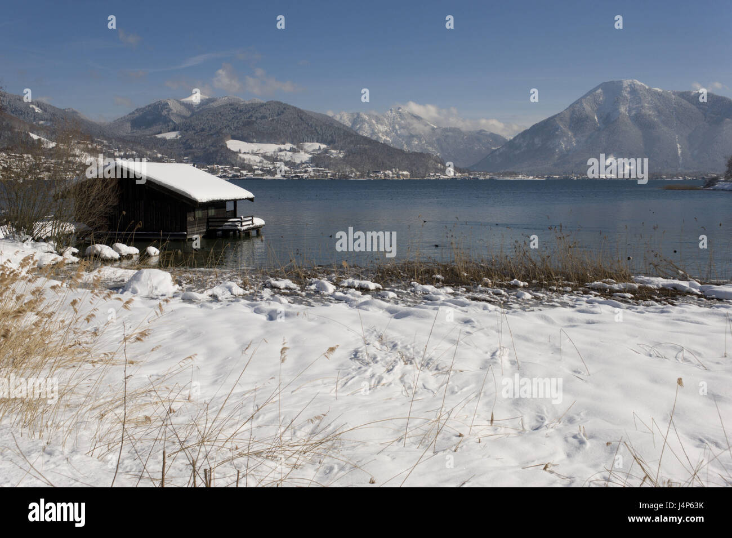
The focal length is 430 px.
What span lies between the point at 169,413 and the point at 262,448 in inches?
38.9

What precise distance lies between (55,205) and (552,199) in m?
66.7

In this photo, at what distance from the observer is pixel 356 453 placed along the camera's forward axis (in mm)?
3283

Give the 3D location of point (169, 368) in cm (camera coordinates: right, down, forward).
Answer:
(-227, 115, 500)

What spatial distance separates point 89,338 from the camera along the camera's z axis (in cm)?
581

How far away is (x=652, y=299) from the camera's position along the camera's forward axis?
460 inches

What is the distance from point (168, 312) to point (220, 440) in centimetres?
546

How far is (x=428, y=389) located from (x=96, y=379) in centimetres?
358

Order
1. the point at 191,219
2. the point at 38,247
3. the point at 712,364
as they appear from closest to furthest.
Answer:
the point at 712,364 → the point at 38,247 → the point at 191,219

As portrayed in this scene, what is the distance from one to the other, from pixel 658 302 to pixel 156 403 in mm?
12221

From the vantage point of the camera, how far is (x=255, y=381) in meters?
4.91

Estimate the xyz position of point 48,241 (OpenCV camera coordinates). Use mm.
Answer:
(-14667, -1247, 19922)

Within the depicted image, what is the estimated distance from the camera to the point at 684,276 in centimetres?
1478

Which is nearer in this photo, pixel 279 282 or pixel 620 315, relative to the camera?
pixel 620 315

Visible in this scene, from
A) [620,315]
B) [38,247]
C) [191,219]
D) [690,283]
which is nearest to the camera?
[620,315]

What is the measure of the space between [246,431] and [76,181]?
21.1m

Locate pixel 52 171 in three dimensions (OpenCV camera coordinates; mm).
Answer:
(-13667, -4241, 18797)

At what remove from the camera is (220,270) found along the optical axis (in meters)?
15.4

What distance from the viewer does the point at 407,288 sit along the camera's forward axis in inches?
518

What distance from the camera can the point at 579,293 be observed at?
12281 mm

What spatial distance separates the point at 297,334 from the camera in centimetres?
677

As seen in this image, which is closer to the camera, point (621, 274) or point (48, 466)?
point (48, 466)
